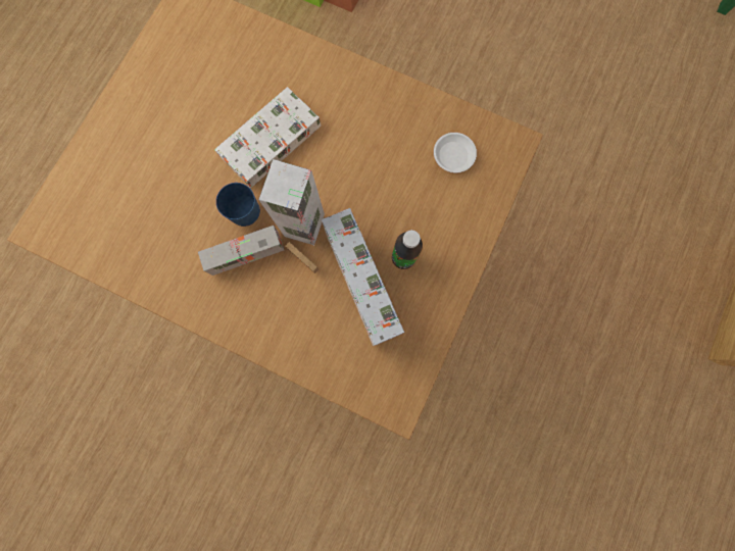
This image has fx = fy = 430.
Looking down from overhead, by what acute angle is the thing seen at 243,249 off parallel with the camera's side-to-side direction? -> 20 deg
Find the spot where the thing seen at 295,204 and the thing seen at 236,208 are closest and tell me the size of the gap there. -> 65 mm
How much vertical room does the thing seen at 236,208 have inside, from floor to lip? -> 61 mm
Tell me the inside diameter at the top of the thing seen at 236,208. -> 78 mm
